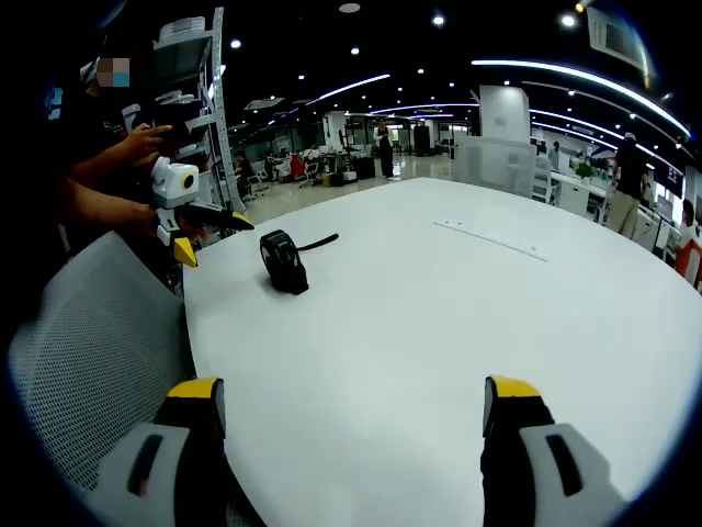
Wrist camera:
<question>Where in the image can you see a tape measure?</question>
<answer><283, 262></answer>
